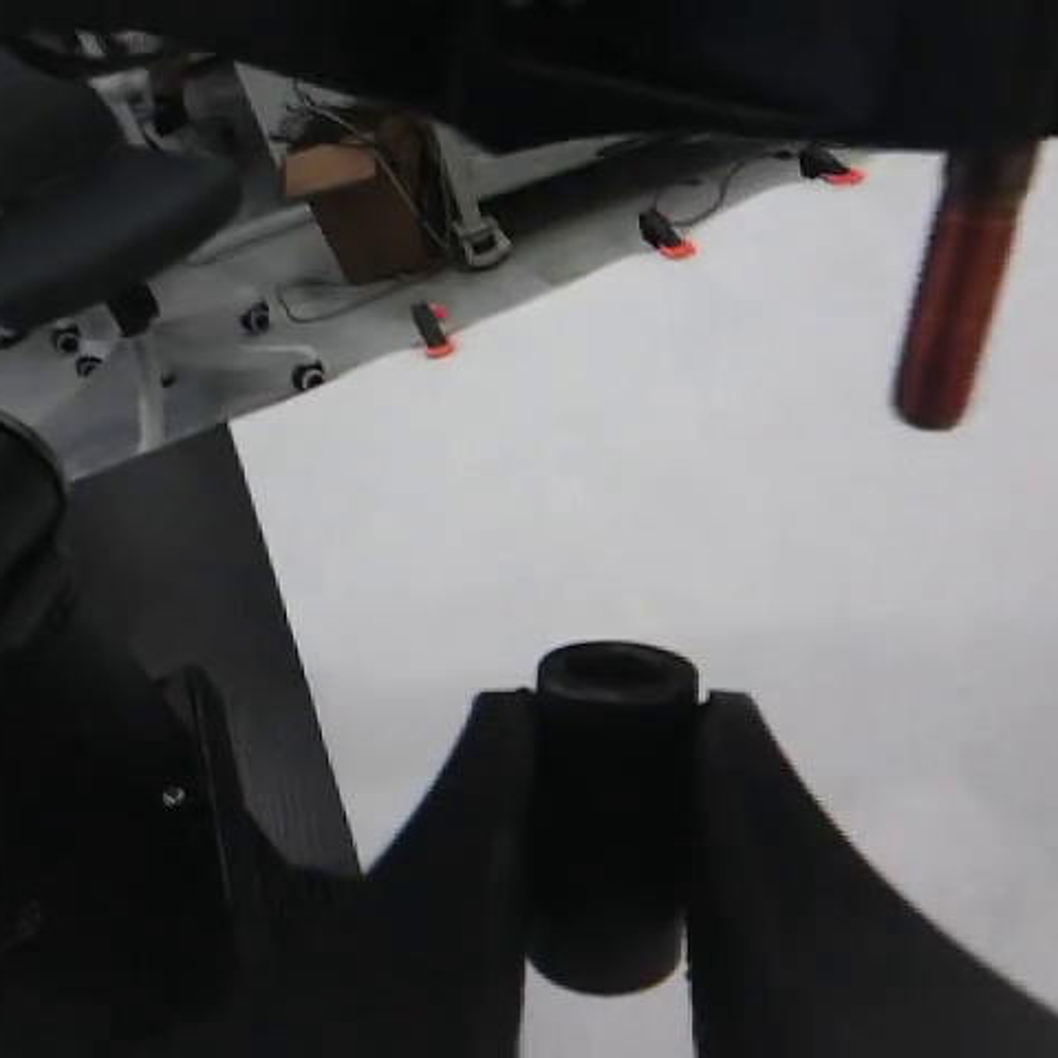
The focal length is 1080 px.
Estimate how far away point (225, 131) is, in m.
3.082
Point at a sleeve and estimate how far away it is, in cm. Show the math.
Pixel: (613, 829)
Opposite edges: (606, 995), (620, 643)
Apparent size = √((620 - 606)² + (995 - 643)²) = 352 px
Real size ≈ 3.4 cm
Depth = focal length × real size / apparent size = 1080 × 3.4 / 352 = 10.4 cm
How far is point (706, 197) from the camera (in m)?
2.254
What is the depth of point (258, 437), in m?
0.610
